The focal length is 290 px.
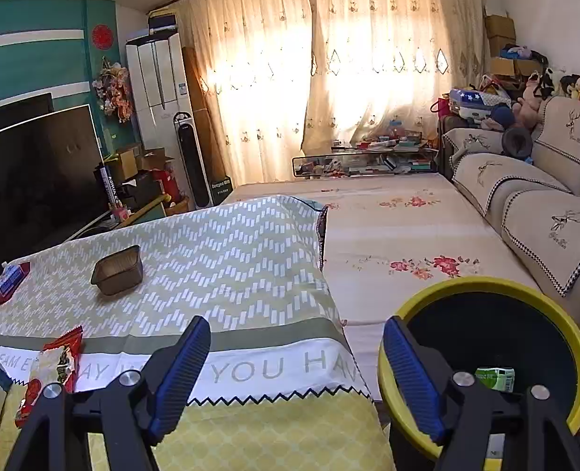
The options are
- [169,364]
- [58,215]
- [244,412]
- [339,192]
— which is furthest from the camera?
[339,192]

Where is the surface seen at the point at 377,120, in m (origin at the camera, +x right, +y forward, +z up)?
(0.814, 2.497, 1.098)

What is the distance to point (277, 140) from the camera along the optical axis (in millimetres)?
2726

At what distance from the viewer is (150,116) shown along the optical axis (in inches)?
87.46

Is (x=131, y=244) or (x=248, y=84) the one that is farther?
(x=248, y=84)

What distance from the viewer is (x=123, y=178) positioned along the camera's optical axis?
1851mm

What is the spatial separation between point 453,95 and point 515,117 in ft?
1.79

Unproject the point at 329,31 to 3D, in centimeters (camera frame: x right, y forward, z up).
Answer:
(34.9, 216.2, 188.2)

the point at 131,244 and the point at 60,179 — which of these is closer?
the point at 131,244

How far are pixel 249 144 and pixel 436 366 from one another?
9.505ft

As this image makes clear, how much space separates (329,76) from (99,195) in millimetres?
2196

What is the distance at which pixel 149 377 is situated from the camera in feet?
0.24

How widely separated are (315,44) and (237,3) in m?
0.90

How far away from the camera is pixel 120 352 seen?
217mm

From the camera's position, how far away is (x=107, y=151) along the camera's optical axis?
6.654ft

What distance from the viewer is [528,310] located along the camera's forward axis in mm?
244

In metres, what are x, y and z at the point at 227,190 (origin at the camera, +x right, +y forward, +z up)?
(-0.611, 2.766, 0.441)

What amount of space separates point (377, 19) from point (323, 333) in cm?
282.6

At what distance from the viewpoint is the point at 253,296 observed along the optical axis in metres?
0.27

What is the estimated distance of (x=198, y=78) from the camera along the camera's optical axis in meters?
2.48

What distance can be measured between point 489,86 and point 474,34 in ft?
1.89

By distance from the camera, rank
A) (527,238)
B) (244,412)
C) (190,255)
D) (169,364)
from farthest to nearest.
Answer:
(527,238) > (190,255) > (244,412) > (169,364)

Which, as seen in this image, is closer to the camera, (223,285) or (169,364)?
(169,364)
